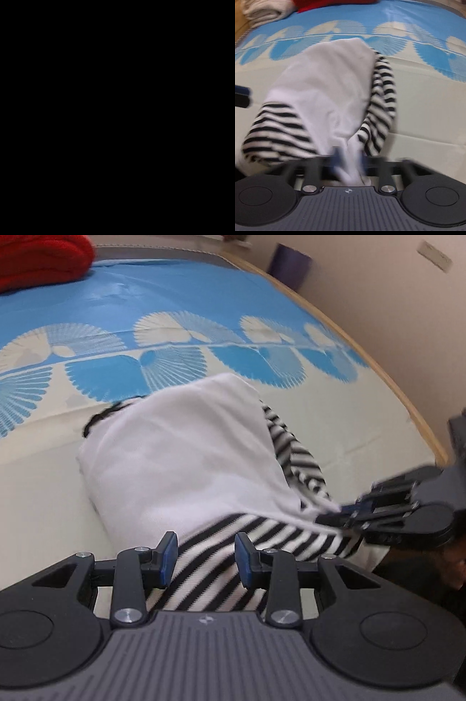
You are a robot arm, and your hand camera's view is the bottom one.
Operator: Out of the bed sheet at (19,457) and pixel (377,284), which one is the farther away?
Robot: Pixel (377,284).
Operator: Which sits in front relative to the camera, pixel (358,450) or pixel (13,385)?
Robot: Pixel (13,385).
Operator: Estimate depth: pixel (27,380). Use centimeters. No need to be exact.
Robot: 33 centimetres.
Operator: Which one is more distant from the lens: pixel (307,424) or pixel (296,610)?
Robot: Pixel (307,424).
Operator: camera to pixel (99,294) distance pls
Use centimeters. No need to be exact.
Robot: 55 centimetres.
